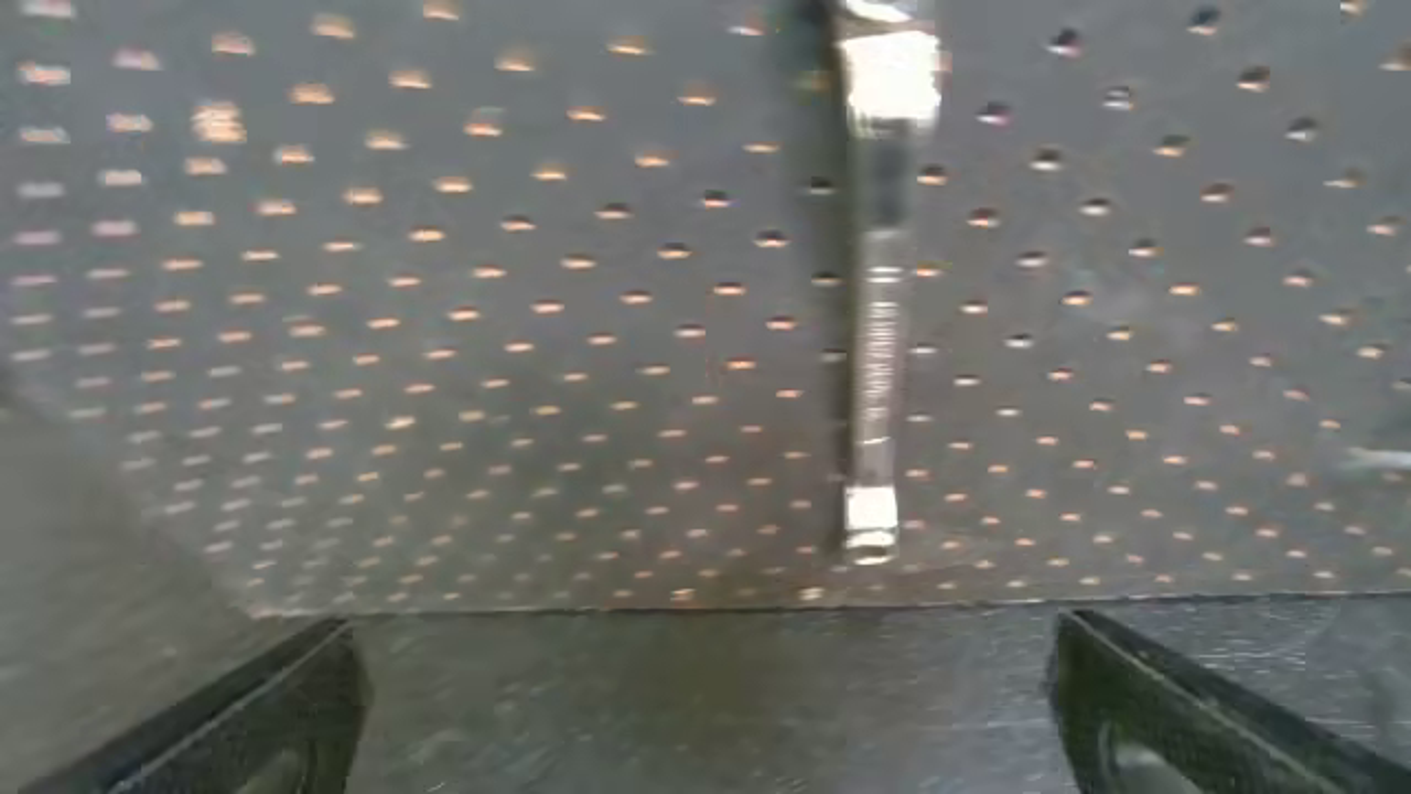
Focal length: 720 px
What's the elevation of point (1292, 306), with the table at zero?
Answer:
0.134 m
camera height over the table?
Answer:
0.299 m
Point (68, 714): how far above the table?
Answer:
0.000 m
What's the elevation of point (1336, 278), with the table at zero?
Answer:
0.141 m
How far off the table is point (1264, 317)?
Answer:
0.131 m
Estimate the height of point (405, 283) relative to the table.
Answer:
0.165 m
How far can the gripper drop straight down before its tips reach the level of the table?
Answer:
0.200 m
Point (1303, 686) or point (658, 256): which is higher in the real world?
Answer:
Point (658, 256)
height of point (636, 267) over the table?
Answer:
0.163 m
